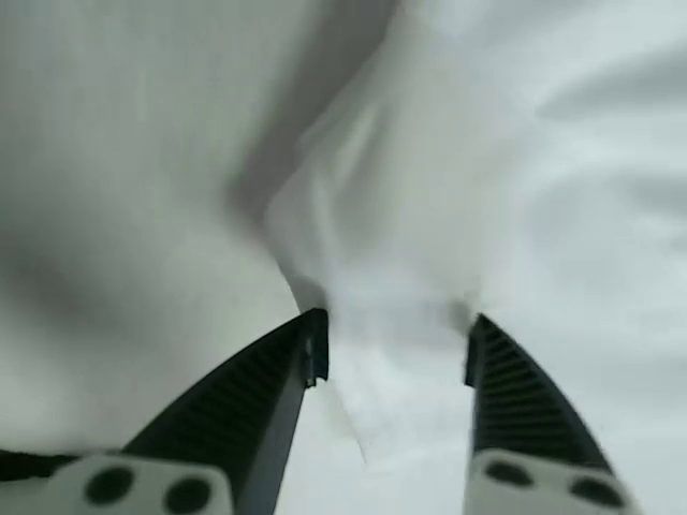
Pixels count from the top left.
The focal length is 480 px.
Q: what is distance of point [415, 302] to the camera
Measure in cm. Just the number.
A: 14.0
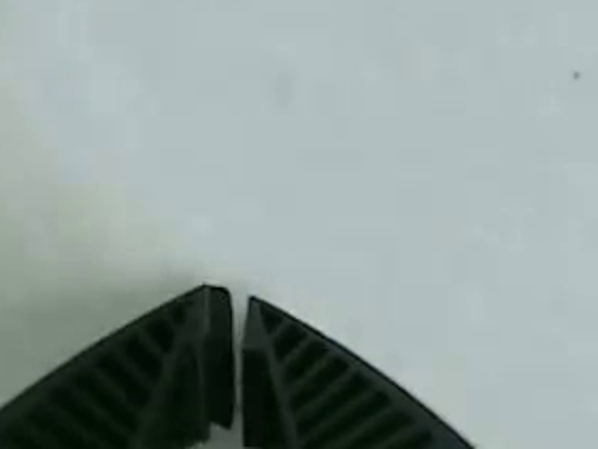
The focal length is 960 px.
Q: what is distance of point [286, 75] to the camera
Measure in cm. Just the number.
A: 12.2
